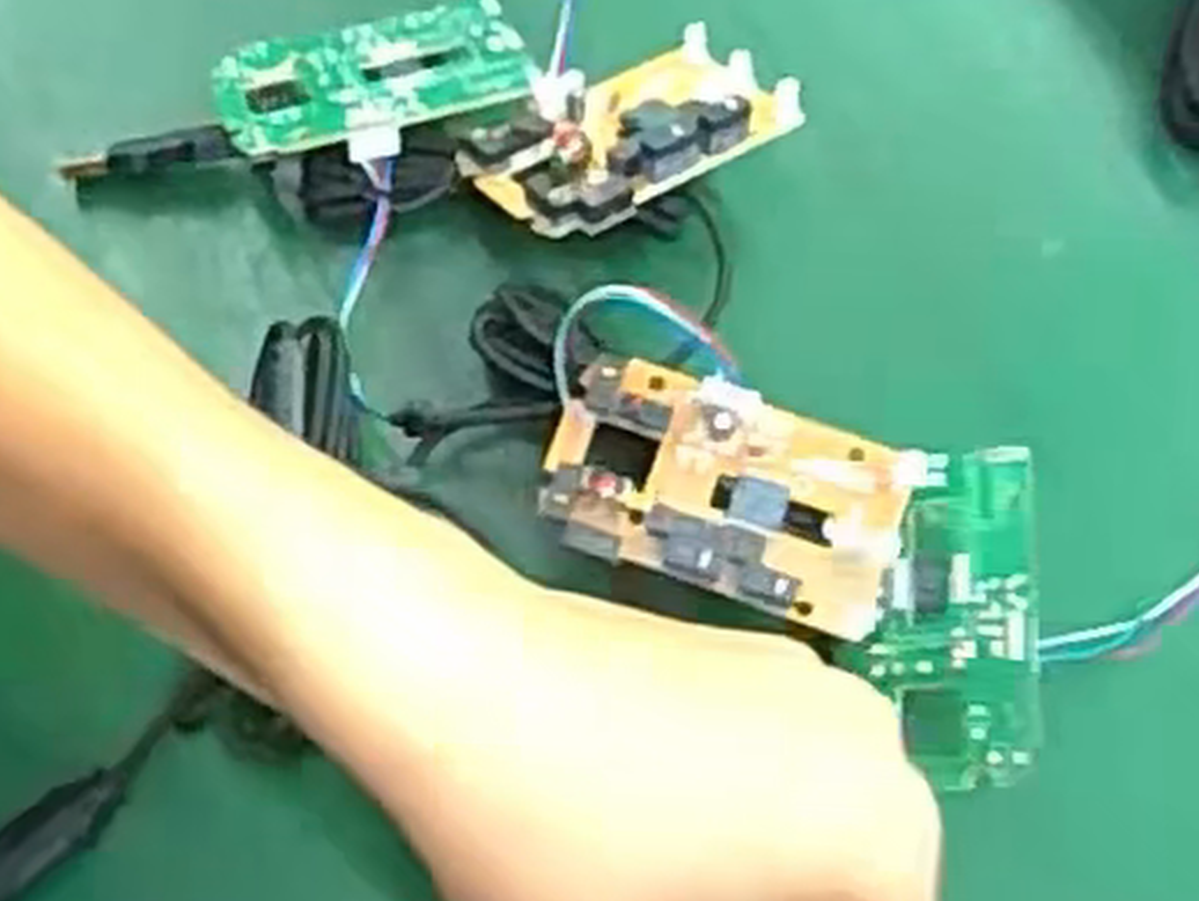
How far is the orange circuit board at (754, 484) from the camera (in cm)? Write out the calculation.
Edge pixels: (554, 431), (899, 558)
Actual span ~ 8.2 cm
Span in pixels = sqrt((899 - 554)**2 + (558 - 431)**2) = 368 px
Focal length ~ 1650 px
Distance from the camera = focal length * actual span / span in pixels = 1650 * 8.2 / 368 = 36.8 cm
